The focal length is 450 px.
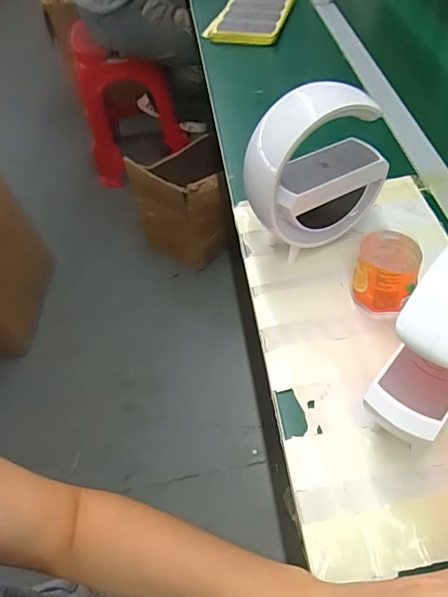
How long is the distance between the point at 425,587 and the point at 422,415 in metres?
0.105

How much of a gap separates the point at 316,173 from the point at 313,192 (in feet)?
0.115

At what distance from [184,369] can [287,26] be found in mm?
830

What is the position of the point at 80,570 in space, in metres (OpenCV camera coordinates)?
(-0.107, 0.210, 0.344)

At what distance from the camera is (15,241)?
136.9 cm

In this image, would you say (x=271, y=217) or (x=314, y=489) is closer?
(x=314, y=489)

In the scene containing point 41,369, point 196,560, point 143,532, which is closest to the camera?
point 196,560

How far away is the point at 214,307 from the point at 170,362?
0.224 metres

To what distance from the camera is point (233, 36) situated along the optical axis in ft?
2.871

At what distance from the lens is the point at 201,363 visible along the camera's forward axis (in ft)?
4.199

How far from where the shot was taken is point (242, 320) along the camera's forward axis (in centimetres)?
135.8

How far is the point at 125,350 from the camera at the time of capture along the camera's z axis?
132.8cm

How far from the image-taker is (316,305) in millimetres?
464

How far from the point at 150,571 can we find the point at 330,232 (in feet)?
1.192

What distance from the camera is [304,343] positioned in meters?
0.433

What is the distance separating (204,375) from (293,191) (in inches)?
34.50

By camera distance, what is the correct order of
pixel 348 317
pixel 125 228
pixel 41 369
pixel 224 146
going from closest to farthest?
pixel 348 317 → pixel 224 146 → pixel 41 369 → pixel 125 228

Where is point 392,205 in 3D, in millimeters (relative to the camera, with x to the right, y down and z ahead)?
(210, -110, 548)

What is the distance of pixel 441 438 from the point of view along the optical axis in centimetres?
34.6

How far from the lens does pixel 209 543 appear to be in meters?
0.312

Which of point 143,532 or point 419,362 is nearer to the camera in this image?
point 419,362

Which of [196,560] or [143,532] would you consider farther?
[143,532]

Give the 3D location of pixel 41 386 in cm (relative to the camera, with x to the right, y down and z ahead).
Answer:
(-45.9, 24.0, 123.9)
